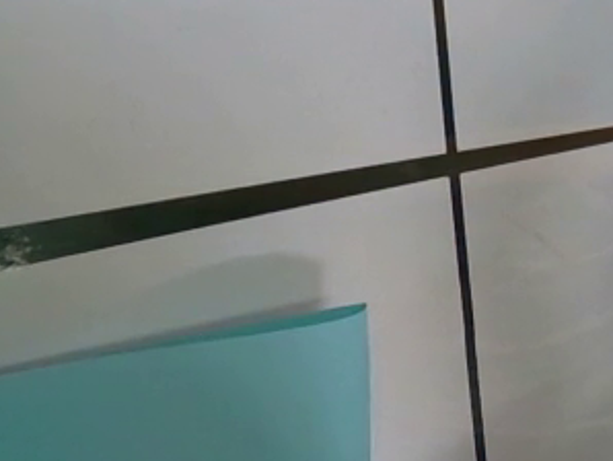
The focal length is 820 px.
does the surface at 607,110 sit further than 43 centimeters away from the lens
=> No
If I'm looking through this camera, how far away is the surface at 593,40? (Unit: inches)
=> 8.0 inches
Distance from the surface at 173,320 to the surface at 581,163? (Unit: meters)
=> 0.131 meters
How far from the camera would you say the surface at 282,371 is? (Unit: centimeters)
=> 10.9 centimeters
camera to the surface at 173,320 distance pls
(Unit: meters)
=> 0.097 meters
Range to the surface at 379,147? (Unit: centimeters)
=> 13.0 centimeters
